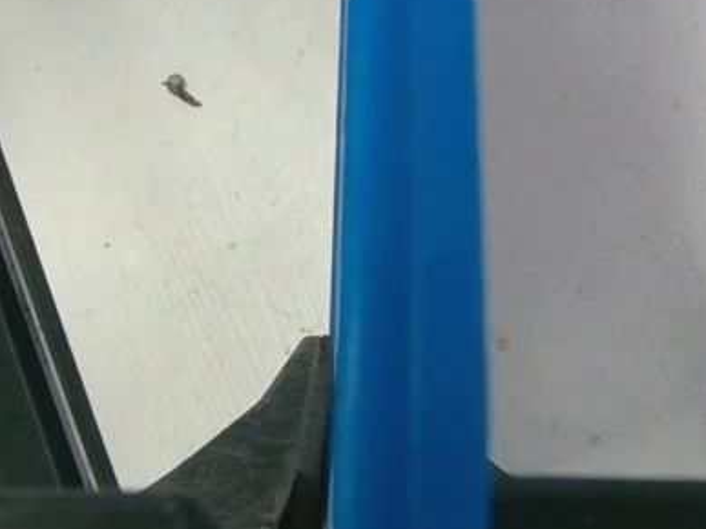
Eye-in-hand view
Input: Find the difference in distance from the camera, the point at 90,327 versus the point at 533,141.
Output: roughly 10.1 centimetres
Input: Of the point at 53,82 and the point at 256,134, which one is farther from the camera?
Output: the point at 53,82
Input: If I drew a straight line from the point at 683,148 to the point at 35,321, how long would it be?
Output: roughly 30.8 centimetres
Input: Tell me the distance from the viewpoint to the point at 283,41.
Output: roughly 32.4 centimetres
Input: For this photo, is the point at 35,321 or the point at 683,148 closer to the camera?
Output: the point at 683,148
